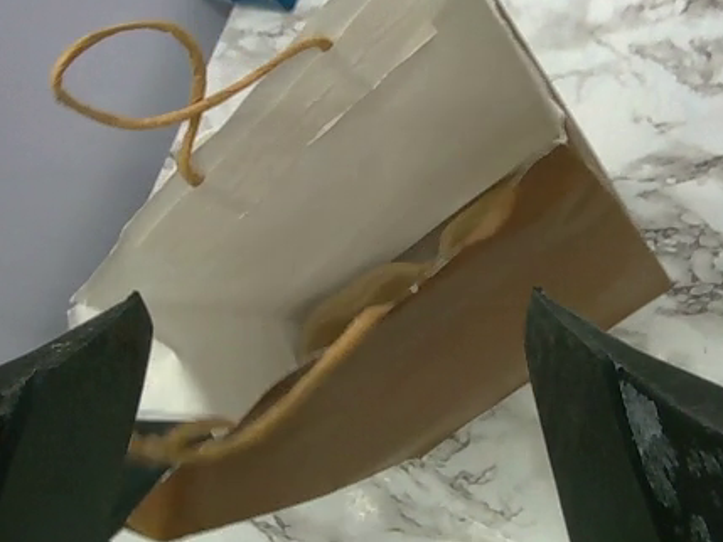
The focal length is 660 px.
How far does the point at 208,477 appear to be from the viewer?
0.886 ft

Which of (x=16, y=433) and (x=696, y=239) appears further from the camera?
(x=696, y=239)

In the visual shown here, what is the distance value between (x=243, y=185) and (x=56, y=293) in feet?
1.54

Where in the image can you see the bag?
(391, 226)

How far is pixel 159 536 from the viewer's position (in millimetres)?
267

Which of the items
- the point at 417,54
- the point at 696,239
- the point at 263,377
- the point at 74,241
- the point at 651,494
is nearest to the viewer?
the point at 651,494

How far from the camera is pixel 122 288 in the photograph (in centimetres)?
28.2

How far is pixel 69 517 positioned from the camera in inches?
4.39

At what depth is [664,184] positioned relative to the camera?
0.45 m

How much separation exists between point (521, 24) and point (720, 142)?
0.18m

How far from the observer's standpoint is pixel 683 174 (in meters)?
0.45

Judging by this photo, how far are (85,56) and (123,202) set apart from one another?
15.6 centimetres

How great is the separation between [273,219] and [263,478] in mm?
111

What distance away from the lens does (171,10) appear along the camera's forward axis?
25.96 inches

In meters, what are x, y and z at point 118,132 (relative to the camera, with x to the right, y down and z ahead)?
(-0.244, -0.140, 0.657)

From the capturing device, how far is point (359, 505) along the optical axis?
506 millimetres

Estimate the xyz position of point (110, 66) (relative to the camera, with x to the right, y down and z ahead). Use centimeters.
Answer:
(-24.3, -19.8, 62.5)

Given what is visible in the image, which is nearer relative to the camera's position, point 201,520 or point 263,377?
point 201,520
